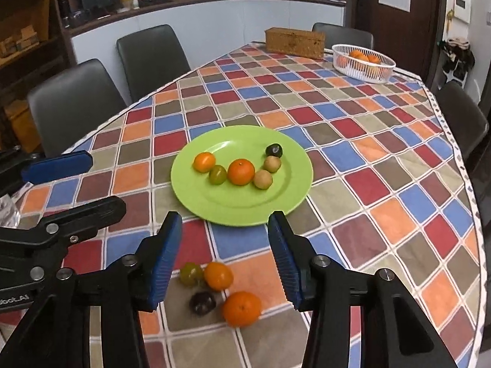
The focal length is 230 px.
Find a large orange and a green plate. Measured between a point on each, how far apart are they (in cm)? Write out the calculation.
Large orange: pixel (241, 171), depth ≈ 32.9 cm
Green plate: pixel (231, 205), depth ≈ 31.5 cm
Difference across the image ≈ 4.8 cm
Depth difference = 32.9 − 31.5 = 1.4 cm
Total distance = √(difference across the image² + depth difference²) = √(4.8² + 1.4²) = 5.0 cm
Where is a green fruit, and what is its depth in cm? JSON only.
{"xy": [191, 272], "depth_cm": 22.4}
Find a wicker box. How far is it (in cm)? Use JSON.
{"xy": [280, 40], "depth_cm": 85.9}
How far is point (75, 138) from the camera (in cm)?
75.0
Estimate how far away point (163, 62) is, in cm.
110.5
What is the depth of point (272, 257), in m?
0.255
